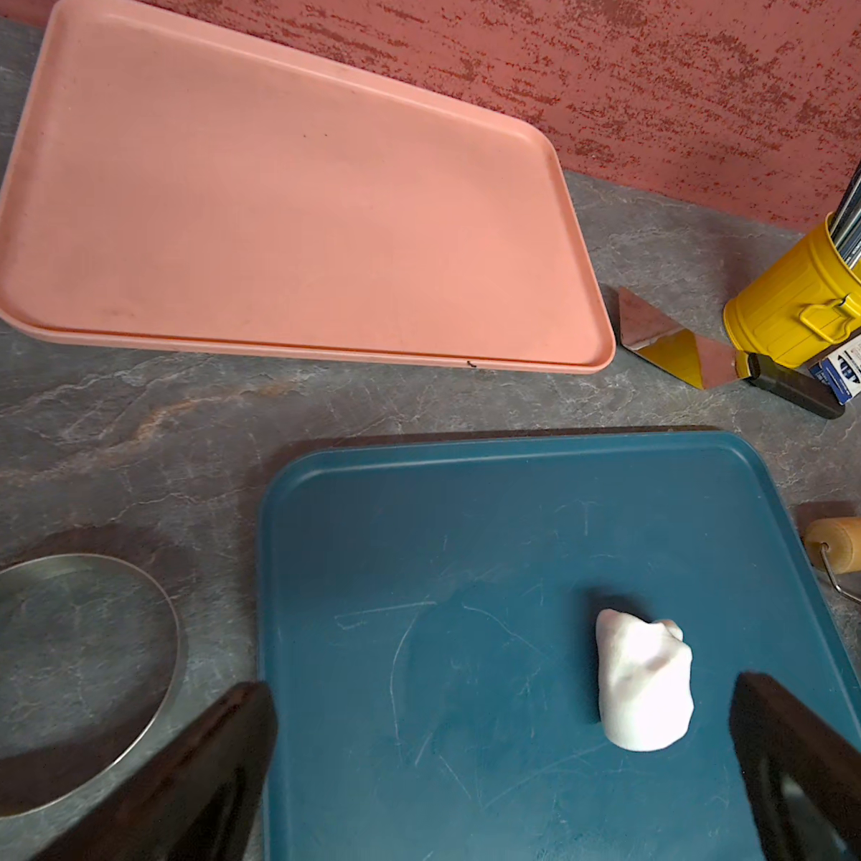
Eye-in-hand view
* **distance from camera to the dough:** 248 mm.
* **the dough grip opening:** 46 mm.
